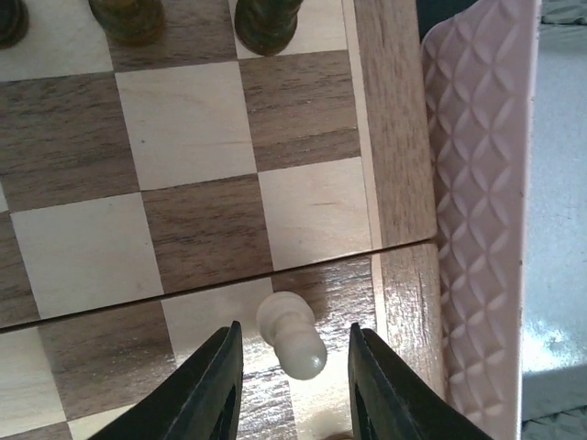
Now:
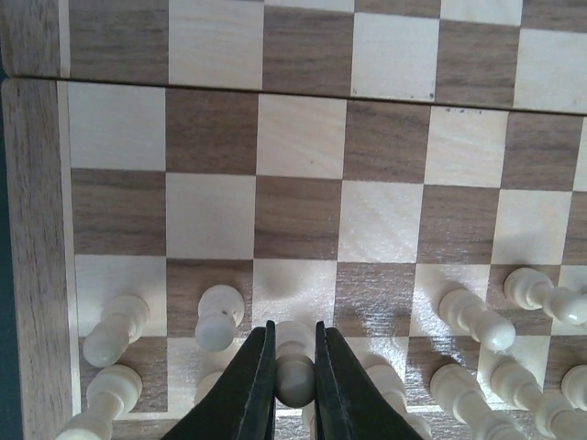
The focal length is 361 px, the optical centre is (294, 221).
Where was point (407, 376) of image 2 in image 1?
out of view
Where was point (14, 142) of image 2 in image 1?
out of view
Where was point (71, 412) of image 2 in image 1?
out of view
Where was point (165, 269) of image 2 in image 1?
out of view
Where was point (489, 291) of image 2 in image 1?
out of view
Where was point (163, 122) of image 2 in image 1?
out of view
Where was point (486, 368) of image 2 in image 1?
out of view
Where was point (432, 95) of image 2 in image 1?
out of view
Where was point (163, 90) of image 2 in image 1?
out of view
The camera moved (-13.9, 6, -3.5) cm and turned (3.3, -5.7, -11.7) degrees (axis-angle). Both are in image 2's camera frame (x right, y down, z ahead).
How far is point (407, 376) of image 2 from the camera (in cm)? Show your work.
Same point in image 1: out of view, so can't triangulate
Depth ≈ 14.2 cm
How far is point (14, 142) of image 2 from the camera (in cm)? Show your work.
Same point in image 1: out of view, so can't triangulate
Depth ≈ 11.6 cm
